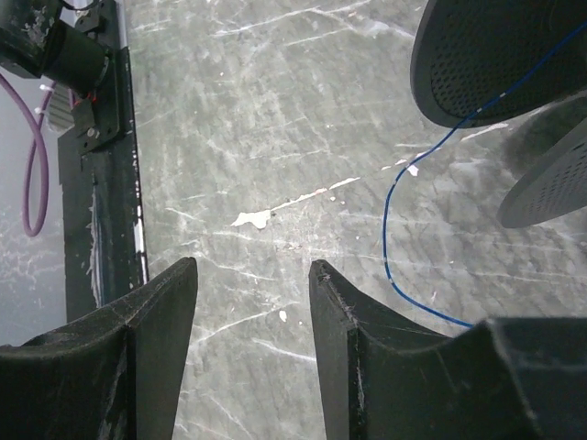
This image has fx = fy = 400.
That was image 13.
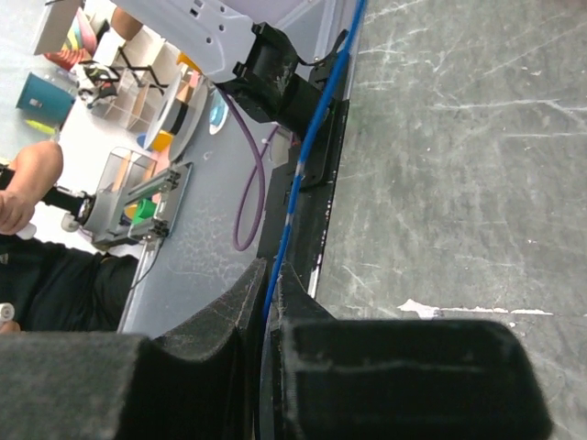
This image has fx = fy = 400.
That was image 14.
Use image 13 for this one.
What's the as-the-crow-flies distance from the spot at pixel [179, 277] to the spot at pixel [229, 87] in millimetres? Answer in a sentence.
From the spot at pixel [179, 277] to the spot at pixel [229, 87] it is 292 millimetres.
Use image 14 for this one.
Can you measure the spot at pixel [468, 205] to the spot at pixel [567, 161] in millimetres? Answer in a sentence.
The segment joining the spot at pixel [468, 205] and the spot at pixel [567, 161] has a length of 74 millimetres.
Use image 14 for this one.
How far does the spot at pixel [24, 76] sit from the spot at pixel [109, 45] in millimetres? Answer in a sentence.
The real-world distance between the spot at pixel [109, 45] and the spot at pixel [24, 76] is approximately 589 millimetres.
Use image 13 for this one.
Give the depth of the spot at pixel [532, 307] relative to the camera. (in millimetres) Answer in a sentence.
The camera is separated from the spot at pixel [532, 307] by 237 millimetres.
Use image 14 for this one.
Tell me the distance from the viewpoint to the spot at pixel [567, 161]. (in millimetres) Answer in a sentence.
The camera is separated from the spot at pixel [567, 161] by 280 millimetres.
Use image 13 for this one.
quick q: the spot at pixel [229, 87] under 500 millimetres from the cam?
yes
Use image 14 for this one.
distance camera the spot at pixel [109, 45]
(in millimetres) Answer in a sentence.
The spot at pixel [109, 45] is at a depth of 2655 millimetres.
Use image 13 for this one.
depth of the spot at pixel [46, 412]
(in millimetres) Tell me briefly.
The depth of the spot at pixel [46, 412] is 52 millimetres.
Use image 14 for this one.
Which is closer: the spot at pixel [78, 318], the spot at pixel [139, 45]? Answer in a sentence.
Of the spot at pixel [78, 318] and the spot at pixel [139, 45], the one in front from the camera's view is the spot at pixel [78, 318].
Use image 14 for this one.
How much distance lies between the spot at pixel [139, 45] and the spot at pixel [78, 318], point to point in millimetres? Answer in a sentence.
As the crow flies, the spot at pixel [139, 45] to the spot at pixel [78, 318] is 2290 millimetres.
